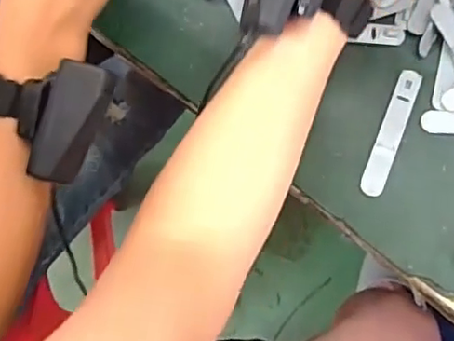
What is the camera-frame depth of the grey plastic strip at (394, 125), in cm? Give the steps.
Opposite edges: (413, 70), (367, 196)
Real span across the line of sight ≈ 9.1 cm
Span in the image = √((413 - 367)² + (196 - 70)²) = 134 px
Focal length ≈ 590 px
Distance from the camera = focal length × real span / span in the image = 590 × 9.1 / 134 = 40.1 cm
